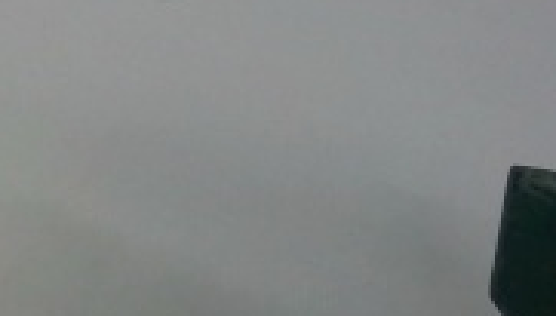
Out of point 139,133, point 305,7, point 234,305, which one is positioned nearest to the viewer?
point 234,305

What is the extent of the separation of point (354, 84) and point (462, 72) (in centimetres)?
2.6

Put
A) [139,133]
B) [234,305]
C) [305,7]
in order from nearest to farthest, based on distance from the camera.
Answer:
[234,305] < [139,133] < [305,7]

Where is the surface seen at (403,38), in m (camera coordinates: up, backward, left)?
(0.030, -0.174, -0.031)

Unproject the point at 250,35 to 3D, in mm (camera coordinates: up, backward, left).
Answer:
(32, -176, 8)

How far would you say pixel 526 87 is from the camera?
0.165 metres

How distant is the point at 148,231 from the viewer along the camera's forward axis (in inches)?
5.64

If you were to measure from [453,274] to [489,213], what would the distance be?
0.66 inches

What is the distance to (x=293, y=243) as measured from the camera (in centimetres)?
14.2

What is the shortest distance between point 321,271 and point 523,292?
5.0 centimetres

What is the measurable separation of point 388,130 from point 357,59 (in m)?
0.022

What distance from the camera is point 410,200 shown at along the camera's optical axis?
148mm

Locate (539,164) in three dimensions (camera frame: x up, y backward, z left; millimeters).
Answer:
(-1, -153, -55)

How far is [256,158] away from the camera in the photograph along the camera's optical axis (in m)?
0.154

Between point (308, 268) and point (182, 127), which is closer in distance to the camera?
point (308, 268)

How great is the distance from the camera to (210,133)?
0.518ft

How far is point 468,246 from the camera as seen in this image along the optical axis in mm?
142

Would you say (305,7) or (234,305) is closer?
(234,305)

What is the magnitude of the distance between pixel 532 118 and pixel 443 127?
0.064ft

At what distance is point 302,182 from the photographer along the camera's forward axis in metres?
0.150

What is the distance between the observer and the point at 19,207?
0.147m
